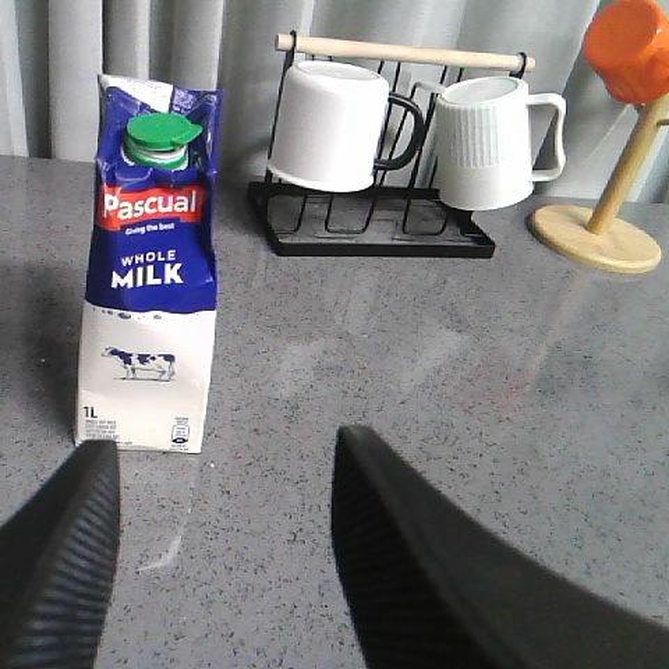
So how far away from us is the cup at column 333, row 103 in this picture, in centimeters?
54.0 cm or so.
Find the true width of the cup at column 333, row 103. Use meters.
0.124 m or so.
